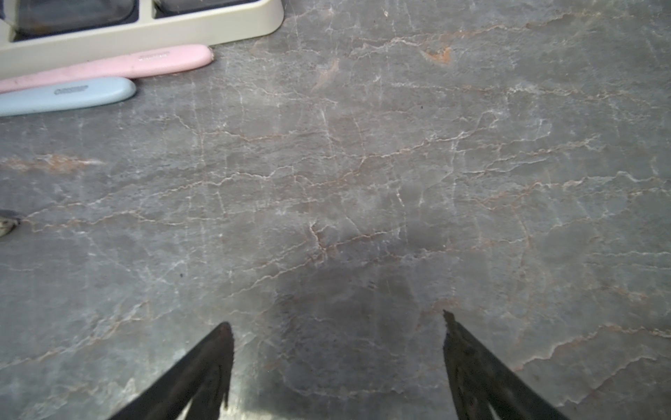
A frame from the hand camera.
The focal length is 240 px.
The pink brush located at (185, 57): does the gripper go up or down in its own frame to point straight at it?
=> It's up.
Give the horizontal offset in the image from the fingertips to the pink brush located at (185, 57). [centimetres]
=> Something like 9.5 cm left.
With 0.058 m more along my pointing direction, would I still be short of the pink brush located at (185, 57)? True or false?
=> true
